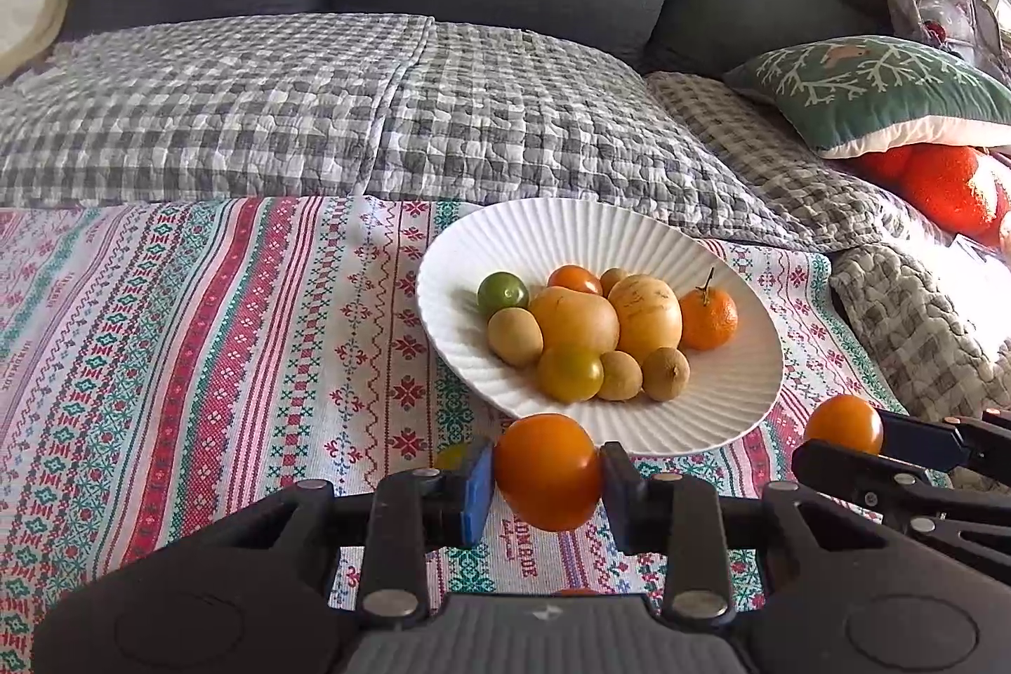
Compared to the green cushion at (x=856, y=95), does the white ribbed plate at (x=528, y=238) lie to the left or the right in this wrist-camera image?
left
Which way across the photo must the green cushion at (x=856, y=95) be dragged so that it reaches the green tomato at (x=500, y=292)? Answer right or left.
left
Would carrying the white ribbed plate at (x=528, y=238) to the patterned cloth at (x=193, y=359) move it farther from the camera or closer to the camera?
closer
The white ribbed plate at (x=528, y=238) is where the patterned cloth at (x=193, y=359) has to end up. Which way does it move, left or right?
right
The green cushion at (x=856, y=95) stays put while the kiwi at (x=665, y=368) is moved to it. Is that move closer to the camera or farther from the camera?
farther
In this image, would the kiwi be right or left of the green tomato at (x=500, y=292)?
right
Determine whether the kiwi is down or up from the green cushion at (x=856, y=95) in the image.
down
